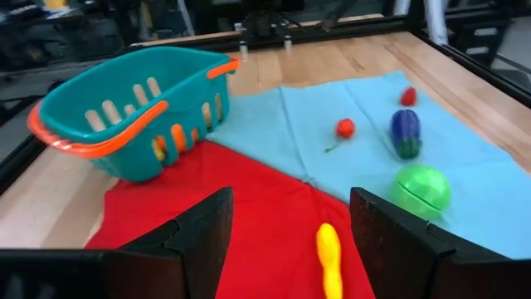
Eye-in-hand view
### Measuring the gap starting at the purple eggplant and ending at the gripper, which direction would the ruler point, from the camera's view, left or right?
left

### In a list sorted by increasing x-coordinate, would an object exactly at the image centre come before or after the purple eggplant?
before

